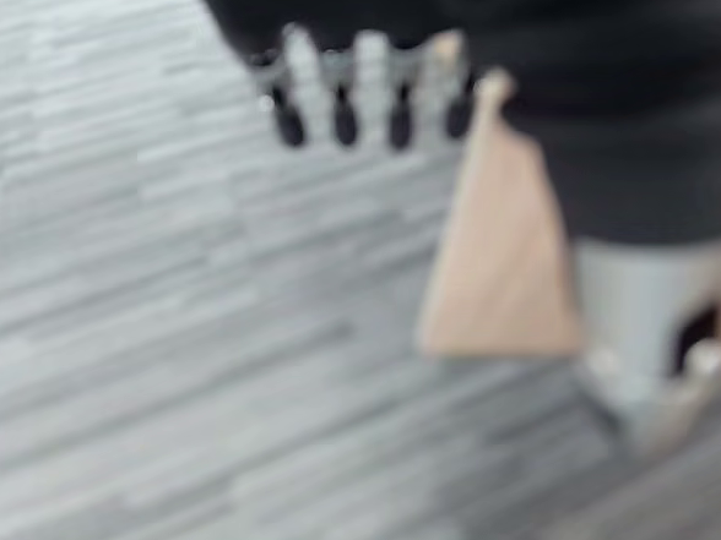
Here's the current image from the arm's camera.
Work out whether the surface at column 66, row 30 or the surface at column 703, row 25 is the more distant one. The surface at column 66, row 30.
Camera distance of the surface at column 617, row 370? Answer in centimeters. 11.8 cm.
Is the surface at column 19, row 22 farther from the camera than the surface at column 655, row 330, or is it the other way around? The surface at column 19, row 22.
